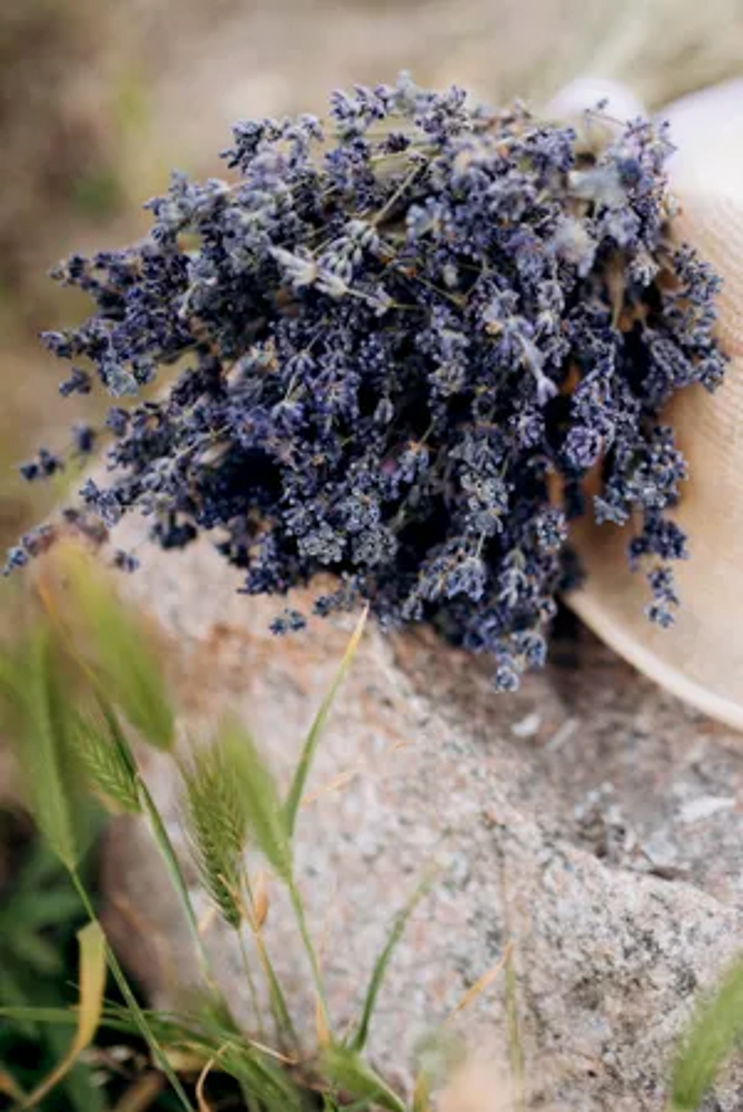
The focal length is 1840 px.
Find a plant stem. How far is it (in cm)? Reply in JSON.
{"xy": [177, 877], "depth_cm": 55.3}
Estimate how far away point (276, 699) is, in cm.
68.9
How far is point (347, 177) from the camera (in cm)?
55.9
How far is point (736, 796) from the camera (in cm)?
64.2
